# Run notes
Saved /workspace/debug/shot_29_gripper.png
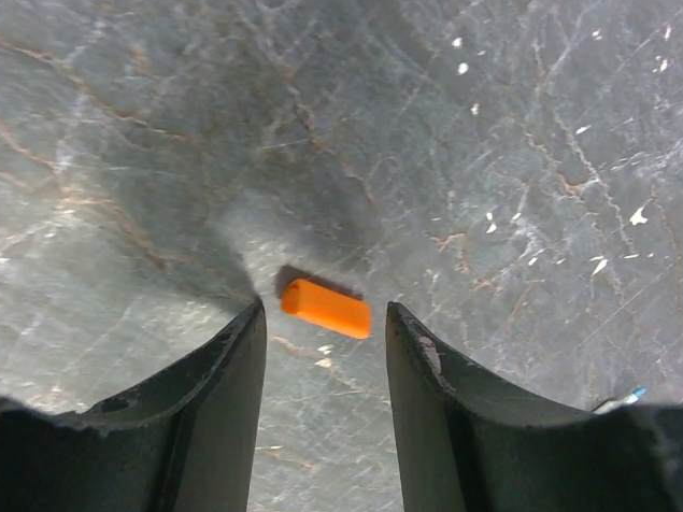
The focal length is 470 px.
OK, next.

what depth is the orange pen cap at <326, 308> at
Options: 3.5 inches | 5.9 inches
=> 5.9 inches
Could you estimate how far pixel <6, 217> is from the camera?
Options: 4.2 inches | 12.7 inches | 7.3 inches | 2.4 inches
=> 4.2 inches
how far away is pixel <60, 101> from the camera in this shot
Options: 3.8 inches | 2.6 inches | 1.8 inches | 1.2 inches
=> 3.8 inches
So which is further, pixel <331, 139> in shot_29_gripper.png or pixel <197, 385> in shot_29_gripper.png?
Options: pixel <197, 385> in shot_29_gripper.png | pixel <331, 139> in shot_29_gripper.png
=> pixel <331, 139> in shot_29_gripper.png
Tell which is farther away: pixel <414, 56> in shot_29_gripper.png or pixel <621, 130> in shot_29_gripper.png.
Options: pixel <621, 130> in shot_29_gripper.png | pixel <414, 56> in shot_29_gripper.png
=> pixel <621, 130> in shot_29_gripper.png
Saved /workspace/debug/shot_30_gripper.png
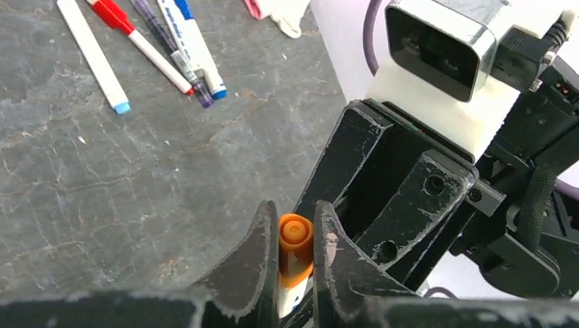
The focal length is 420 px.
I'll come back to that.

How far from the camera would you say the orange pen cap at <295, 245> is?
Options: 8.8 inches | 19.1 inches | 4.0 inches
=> 4.0 inches
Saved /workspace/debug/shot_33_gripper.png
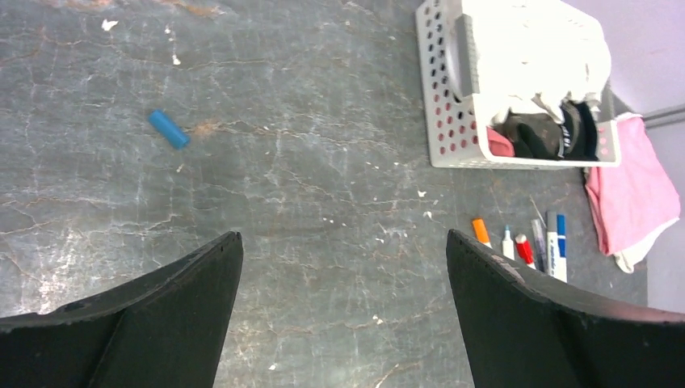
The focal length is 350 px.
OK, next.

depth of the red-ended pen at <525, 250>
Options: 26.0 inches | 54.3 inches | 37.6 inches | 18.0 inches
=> 18.0 inches
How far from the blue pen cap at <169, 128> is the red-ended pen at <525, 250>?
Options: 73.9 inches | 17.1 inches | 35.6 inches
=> 17.1 inches
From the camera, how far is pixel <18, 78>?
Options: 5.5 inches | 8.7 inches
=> 8.7 inches
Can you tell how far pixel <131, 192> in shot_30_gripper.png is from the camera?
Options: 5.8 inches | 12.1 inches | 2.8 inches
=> 12.1 inches
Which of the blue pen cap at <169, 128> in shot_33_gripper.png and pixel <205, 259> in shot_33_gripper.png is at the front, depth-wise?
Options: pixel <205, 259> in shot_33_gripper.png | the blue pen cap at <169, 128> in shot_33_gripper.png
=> pixel <205, 259> in shot_33_gripper.png
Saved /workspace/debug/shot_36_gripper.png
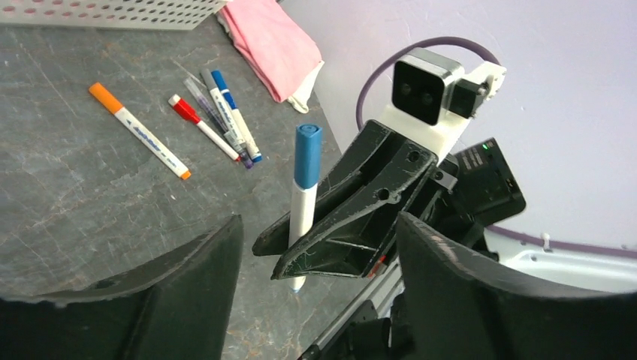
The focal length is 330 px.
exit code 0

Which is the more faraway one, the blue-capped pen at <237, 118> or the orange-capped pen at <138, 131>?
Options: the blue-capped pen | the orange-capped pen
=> the blue-capped pen
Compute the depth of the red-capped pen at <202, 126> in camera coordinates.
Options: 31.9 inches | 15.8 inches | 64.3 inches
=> 15.8 inches
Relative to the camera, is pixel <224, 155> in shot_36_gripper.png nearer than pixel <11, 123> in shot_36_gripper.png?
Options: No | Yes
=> No
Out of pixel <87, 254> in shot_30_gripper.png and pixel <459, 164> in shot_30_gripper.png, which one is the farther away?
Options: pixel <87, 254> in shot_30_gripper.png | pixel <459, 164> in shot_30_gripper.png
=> pixel <87, 254> in shot_30_gripper.png
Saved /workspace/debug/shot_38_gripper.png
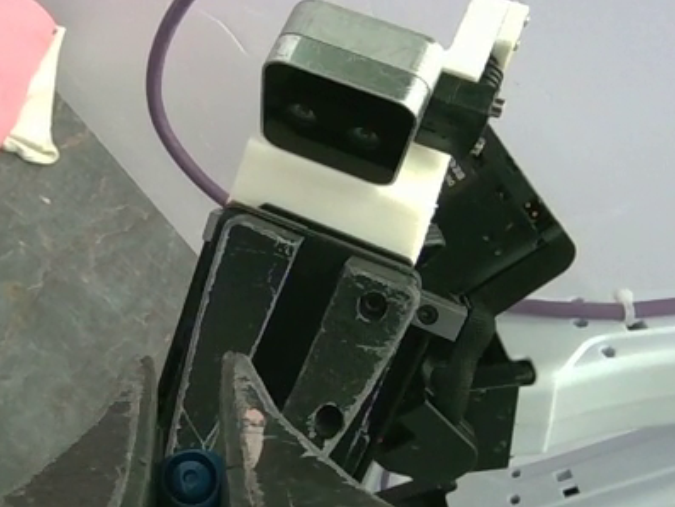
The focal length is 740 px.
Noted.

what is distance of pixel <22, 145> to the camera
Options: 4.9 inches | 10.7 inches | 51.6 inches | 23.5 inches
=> 23.5 inches
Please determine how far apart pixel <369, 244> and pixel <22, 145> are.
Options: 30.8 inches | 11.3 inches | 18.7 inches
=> 18.7 inches
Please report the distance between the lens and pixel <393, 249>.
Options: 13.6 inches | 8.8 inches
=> 8.8 inches
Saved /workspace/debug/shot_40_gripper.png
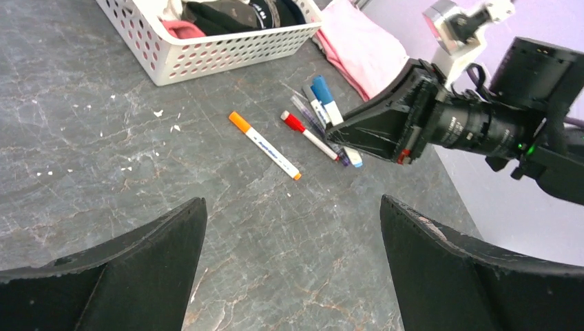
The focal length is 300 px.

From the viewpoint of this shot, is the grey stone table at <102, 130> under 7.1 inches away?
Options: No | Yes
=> No
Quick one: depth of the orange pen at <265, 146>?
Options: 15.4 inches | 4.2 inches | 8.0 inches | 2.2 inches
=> 15.4 inches
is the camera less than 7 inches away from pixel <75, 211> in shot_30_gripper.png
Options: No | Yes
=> No
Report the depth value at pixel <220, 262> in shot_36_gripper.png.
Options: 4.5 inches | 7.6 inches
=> 4.5 inches
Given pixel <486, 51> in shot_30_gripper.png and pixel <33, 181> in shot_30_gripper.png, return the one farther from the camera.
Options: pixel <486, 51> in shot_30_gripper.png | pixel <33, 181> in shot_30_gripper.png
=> pixel <33, 181> in shot_30_gripper.png
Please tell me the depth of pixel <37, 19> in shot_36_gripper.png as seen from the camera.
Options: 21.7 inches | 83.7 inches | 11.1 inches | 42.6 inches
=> 11.1 inches
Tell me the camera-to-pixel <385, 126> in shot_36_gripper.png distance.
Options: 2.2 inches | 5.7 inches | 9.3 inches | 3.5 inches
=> 9.3 inches
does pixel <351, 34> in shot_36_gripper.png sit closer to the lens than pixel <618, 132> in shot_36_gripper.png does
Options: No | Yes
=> No
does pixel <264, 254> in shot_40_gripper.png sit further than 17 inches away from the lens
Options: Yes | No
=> No
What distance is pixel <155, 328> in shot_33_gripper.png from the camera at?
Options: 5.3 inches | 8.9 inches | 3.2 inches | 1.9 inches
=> 3.2 inches
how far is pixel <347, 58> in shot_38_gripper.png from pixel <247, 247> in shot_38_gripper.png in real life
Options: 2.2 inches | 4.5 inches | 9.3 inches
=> 2.2 inches
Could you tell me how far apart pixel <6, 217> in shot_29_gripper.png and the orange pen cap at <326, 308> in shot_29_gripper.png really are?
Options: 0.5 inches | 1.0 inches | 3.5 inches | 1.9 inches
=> 3.5 inches
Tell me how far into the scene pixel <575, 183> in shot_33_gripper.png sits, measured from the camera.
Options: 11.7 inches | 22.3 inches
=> 22.3 inches
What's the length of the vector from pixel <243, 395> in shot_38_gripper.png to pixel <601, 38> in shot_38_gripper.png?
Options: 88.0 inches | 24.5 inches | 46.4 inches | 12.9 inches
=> 24.5 inches
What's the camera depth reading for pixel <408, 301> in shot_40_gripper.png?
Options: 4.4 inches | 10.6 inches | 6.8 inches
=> 4.4 inches
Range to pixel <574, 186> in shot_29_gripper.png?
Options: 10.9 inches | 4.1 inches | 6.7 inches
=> 6.7 inches
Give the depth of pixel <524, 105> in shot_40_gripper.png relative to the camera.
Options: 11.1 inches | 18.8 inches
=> 11.1 inches
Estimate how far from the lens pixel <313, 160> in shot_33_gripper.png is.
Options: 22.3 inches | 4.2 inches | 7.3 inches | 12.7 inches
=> 12.7 inches
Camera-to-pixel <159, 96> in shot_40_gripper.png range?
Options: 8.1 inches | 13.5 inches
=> 13.5 inches
